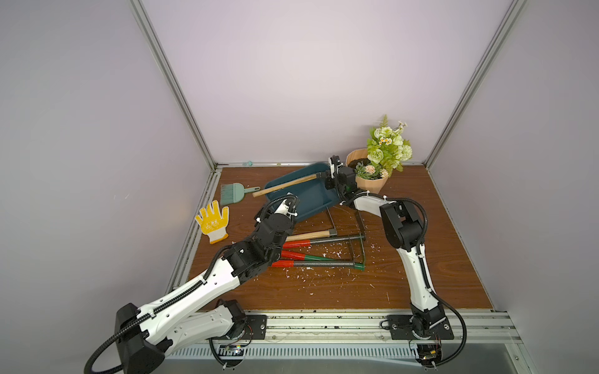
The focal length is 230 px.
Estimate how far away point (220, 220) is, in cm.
102.0
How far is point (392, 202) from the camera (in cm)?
66.7
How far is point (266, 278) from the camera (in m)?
0.858
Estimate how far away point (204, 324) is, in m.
0.563
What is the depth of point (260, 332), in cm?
74.0
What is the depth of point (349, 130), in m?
1.102
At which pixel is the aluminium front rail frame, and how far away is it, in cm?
(284, 328), 76.5 cm
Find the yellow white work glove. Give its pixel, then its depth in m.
(214, 224), 1.004 m
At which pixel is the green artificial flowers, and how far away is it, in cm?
(387, 152), 89.7 cm
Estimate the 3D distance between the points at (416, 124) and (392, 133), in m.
0.277
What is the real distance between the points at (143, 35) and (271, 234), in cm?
81.6
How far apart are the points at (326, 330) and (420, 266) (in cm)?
38.2
